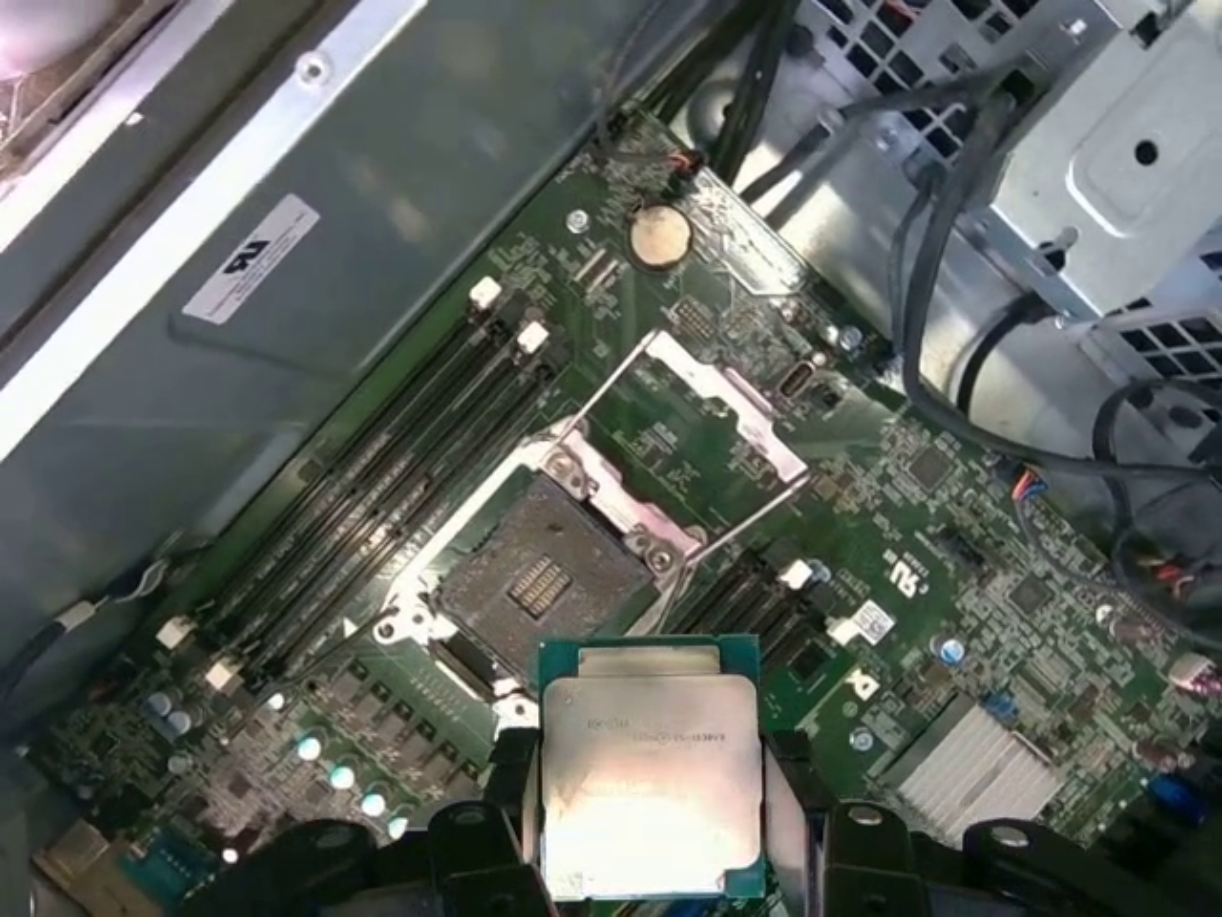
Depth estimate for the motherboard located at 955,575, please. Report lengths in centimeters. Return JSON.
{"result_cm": 26.5}
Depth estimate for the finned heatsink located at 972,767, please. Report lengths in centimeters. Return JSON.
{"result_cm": 25.9}
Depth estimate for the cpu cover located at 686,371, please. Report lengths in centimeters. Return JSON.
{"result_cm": 25.8}
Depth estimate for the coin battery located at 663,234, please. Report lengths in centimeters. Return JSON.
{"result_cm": 25.1}
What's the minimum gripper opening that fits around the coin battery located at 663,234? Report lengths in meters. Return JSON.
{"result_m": 0.020}
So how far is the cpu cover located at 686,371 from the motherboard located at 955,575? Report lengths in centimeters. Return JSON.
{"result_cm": 11.9}
